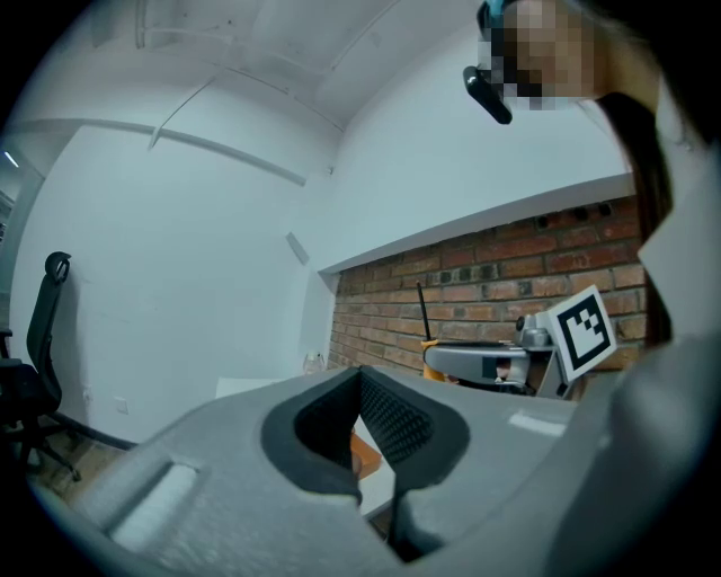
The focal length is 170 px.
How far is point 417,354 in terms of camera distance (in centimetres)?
55.9

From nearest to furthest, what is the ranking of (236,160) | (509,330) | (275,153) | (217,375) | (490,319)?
(509,330)
(490,319)
(217,375)
(236,160)
(275,153)

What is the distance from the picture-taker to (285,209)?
1.11 meters

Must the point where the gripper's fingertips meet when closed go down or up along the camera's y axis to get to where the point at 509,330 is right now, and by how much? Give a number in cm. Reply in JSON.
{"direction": "down", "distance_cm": 6.3}

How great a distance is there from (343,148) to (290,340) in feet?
5.65

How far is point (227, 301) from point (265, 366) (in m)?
0.45

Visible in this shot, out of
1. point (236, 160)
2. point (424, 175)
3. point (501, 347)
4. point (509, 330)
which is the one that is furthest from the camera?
point (236, 160)

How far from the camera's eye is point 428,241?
1.789 ft

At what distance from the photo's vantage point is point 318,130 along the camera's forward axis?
1.29 meters

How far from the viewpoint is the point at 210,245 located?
0.80 meters

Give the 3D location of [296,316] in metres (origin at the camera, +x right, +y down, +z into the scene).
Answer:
(-0.401, 0.187, 1.026)

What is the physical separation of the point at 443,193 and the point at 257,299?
3.514 ft

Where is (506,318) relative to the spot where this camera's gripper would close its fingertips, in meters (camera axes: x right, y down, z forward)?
(0.380, 0.032, 0.257)

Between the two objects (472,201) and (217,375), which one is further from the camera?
(217,375)

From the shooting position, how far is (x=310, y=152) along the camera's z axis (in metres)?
1.23

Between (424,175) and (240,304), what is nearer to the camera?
(424,175)

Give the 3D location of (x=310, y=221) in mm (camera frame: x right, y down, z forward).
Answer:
(-338, -439, 1080)

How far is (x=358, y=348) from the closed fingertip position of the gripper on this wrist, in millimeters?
752

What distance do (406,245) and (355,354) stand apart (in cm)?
57.9

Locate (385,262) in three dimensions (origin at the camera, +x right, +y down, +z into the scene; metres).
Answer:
(0.122, -0.118, 0.805)

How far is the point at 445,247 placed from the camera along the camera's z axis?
564mm

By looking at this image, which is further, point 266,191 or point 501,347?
point 266,191

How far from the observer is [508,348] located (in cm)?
12.6

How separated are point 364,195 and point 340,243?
27.6 centimetres

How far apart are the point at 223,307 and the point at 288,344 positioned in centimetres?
46.0

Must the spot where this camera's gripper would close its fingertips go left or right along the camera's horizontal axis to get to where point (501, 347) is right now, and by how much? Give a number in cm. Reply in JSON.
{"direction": "right", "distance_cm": 13.4}

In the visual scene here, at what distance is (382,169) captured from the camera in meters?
0.72
